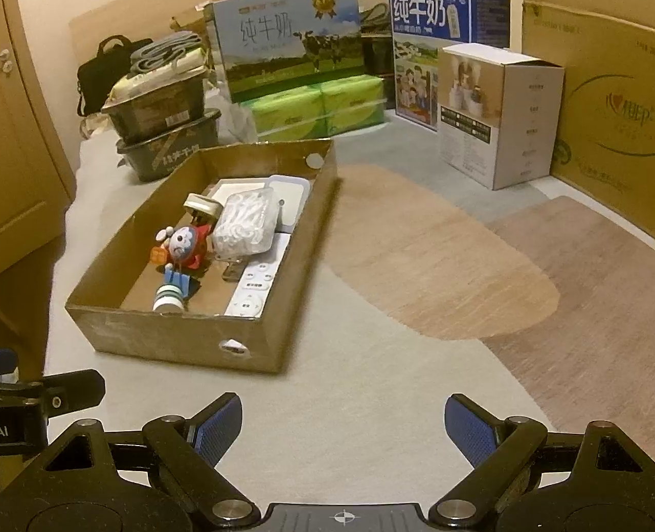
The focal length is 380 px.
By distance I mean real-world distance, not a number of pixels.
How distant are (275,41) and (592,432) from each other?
70.0 cm

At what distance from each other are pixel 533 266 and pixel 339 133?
1.475ft

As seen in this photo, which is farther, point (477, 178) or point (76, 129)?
point (76, 129)

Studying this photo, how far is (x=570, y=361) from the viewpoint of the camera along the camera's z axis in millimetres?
268

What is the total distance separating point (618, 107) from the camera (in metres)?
0.358

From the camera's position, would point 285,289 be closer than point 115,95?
Yes

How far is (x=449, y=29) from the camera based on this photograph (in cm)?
51.2

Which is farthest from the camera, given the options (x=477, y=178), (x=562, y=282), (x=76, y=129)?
(x=76, y=129)

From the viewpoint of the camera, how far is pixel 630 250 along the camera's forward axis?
1.194ft

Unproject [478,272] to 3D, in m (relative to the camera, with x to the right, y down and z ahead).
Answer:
(0.151, 0.004, 0.363)

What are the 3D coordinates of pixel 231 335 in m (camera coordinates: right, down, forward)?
(-0.071, 0.050, 0.273)

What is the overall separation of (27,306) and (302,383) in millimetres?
1609

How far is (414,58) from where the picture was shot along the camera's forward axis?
0.620 m

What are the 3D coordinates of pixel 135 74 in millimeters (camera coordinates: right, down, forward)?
(-637, -652, 1049)

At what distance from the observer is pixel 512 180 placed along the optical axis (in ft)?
1.594

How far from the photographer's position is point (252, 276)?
0.365 metres

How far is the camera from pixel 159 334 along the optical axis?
0.951 ft

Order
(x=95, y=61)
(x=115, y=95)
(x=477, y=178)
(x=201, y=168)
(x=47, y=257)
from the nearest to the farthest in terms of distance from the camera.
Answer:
(x=477, y=178) → (x=201, y=168) → (x=115, y=95) → (x=95, y=61) → (x=47, y=257)

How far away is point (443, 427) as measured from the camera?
24.5cm

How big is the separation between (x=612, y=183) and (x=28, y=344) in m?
1.714

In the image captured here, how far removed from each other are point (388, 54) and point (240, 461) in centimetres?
76.4

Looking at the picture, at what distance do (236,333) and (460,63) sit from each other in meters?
0.435

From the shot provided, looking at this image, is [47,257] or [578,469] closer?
[578,469]
